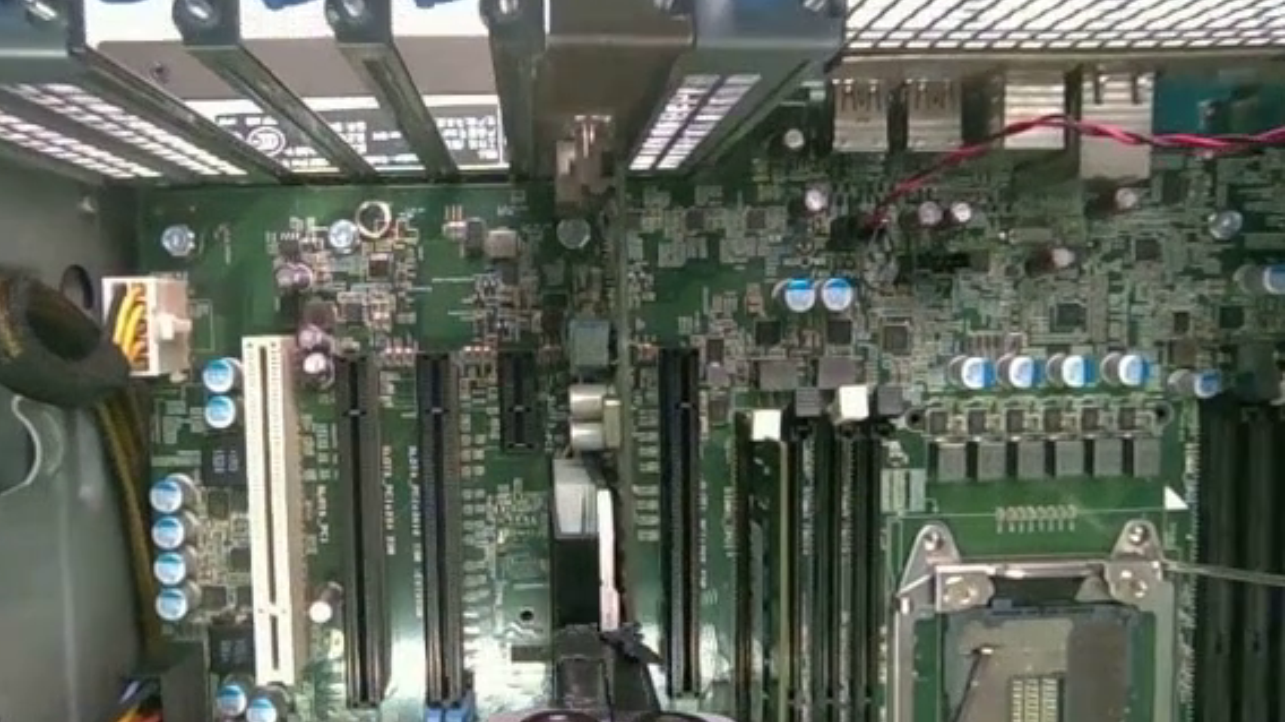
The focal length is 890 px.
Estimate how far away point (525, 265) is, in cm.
22.7
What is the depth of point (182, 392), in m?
0.225
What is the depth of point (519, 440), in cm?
22.8
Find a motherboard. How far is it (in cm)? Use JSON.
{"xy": [885, 431], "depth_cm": 22.1}
